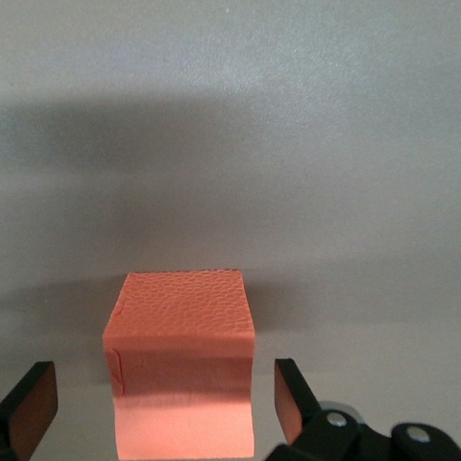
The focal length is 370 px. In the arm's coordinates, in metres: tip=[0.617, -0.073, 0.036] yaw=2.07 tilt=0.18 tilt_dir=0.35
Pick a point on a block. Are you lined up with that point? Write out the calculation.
Block: at (179, 336)
Spot straight below the gripper: (166, 367)
Error right in the picture: about 0.007 m
Error up in the picture: about 0.028 m
Picture right, in the arm's axes = (cos(yaw), sin(yaw)) = (cos(2.07), sin(2.07)) = (-0.479, 0.878)
Picture up, in the arm's axes = (-sin(yaw), cos(yaw)) = (-0.878, -0.479)
Move = error right * picture right + error up * picture up = 0.007 * (-0.479, 0.878) + 0.028 * (-0.878, -0.479) = (-0.028, -0.007) m
Goal = tip + move = (0.617, -0.073) + (-0.028, -0.007) = (0.589, -0.080) m
Length of the move = sqrt((-0.028)^2 + (-0.007)^2) = 0.029 m
Lined up (within 0.02 m)? 0.029 >= 0.02, so no
